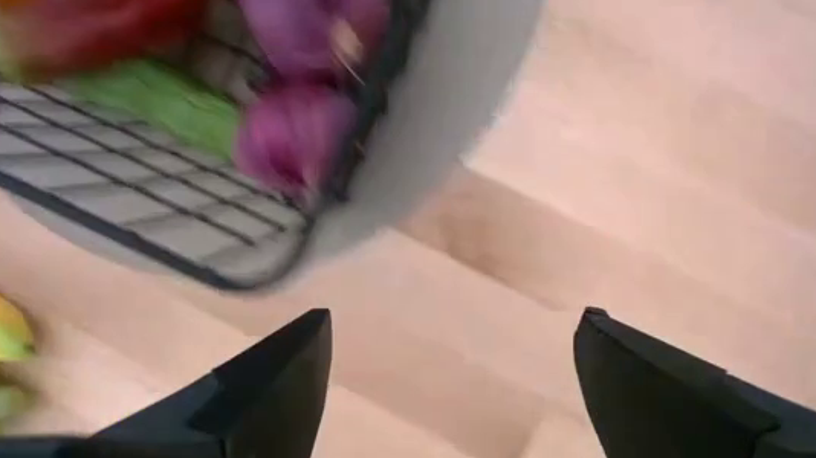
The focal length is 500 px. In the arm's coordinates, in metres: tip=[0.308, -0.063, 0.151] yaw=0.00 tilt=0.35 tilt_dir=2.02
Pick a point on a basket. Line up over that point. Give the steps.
Basket: at (100, 168)
Going straight down, the gripper lands at: (481, 265)
Error right in the image: about -0.221 m
Error up in the image: about 0.055 m
Image right, in the arm's axes = (cos(yaw), sin(yaw)) = (cos(0.00), sin(0.00)) = (1.000, 0.000)
Image up, in the arm's axes = (-sin(yaw), cos(yaw)) = (0.000, 1.000)
Move = error right * image right + error up * image up = -0.221 * (1.000, 0.000) + 0.055 * (0.000, 1.000) = (-0.221, 0.055) m
Target = tip + move = (0.308, -0.063) + (-0.221, 0.055) = (0.087, -0.008) m
Distance to move = sqrt((-0.221)^2 + 0.055^2) = 0.228 m
Lined up before moving (within 0.02 m)? 0.228 >= 0.02, so no
